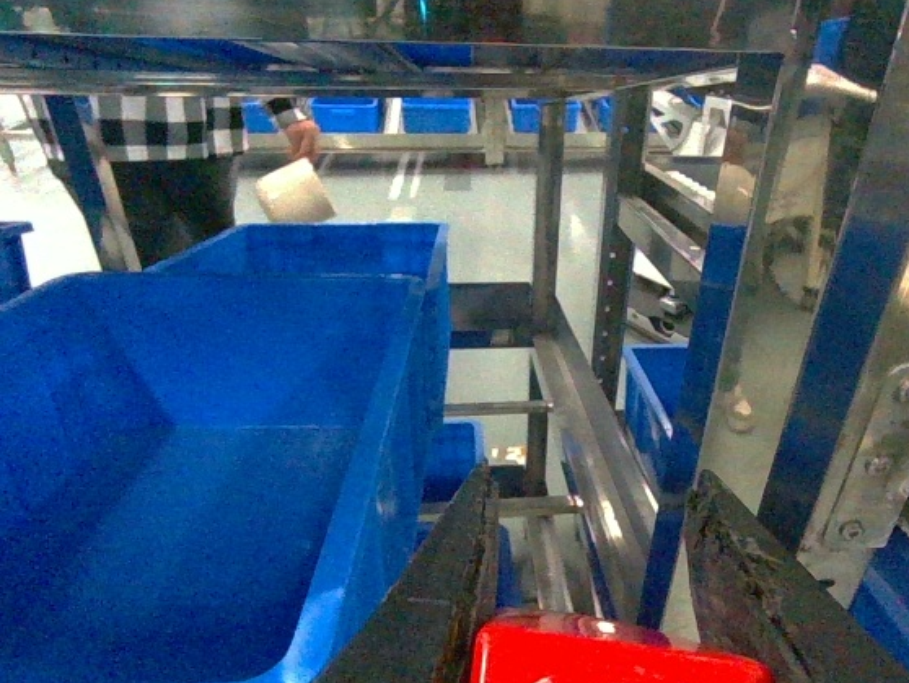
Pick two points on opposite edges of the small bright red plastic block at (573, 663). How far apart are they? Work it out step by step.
Physical size: about 3.3 cm
Opposite edges: (471, 663), (763, 663)
Size in the image = 763 - 471 = 292 px
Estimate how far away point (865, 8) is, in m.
0.20
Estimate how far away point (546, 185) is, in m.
0.99
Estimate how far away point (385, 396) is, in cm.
40.8
